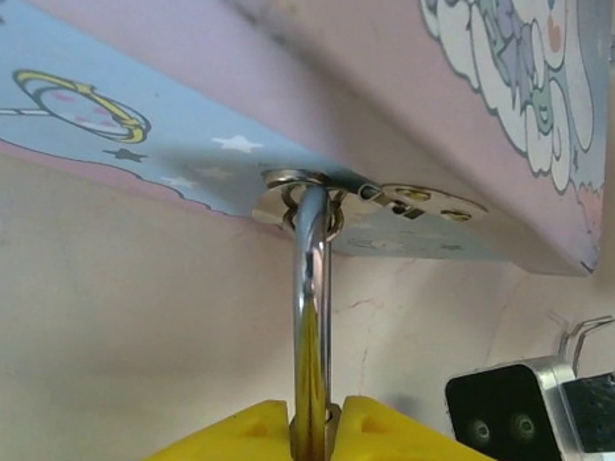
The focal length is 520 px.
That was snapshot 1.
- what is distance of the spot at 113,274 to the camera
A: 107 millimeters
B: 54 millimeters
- A
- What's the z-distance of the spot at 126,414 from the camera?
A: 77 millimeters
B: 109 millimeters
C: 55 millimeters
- B
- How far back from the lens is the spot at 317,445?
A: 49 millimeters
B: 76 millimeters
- B
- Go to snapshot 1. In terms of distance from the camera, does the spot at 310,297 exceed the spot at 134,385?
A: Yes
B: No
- B
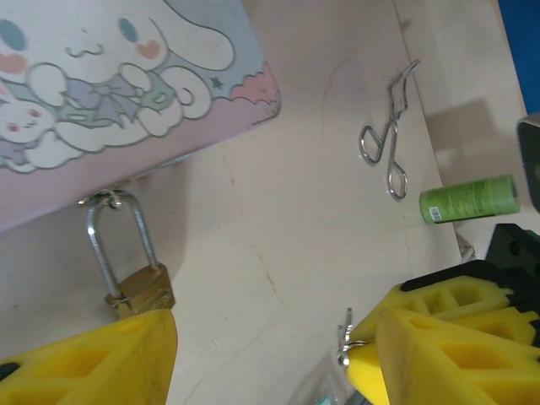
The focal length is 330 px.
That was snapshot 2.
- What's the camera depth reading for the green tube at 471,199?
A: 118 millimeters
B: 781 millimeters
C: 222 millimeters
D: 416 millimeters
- D
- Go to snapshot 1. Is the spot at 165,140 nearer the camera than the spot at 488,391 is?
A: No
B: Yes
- B
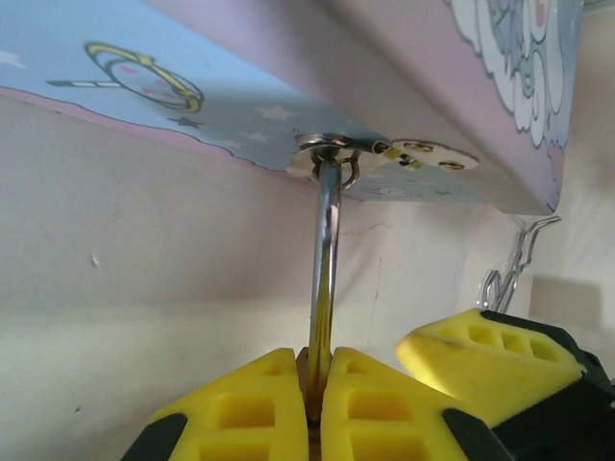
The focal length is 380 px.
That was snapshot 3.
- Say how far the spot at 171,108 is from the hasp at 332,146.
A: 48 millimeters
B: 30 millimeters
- B
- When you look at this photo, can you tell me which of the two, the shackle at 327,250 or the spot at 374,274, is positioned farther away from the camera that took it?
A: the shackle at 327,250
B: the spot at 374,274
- B
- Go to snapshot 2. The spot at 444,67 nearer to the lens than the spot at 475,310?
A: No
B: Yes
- A
